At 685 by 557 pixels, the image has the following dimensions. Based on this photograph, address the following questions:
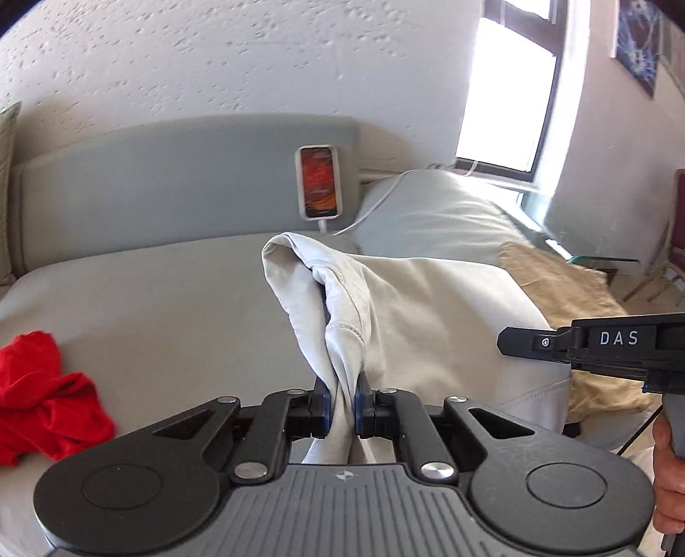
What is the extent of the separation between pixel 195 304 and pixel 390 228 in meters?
0.381

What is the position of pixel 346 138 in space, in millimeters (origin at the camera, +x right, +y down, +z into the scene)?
(0, -367, 651)

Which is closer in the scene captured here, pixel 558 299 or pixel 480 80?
pixel 558 299

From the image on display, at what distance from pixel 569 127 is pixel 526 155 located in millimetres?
236

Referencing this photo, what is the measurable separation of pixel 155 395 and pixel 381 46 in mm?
870

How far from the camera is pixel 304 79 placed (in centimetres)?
63.7

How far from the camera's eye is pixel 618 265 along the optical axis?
0.731 m

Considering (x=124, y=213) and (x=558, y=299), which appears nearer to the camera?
(x=558, y=299)

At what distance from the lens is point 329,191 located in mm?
653

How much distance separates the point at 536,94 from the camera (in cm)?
86.7

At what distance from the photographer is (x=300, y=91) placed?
657mm

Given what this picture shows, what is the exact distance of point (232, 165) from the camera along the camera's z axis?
60.4 centimetres

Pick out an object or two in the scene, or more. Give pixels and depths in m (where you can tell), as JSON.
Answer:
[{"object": "sofa", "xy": [162, 300], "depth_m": 0.440}, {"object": "red garment", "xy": [43, 390]}, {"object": "phone", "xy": [319, 182], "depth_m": 0.646}]

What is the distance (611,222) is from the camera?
3.999 ft

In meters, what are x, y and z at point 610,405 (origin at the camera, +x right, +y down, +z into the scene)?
(0.275, 0.109, 0.233)

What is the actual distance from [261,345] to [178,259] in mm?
287

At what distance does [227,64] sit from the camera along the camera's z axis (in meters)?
0.562

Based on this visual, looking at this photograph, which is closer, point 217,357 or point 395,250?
point 217,357
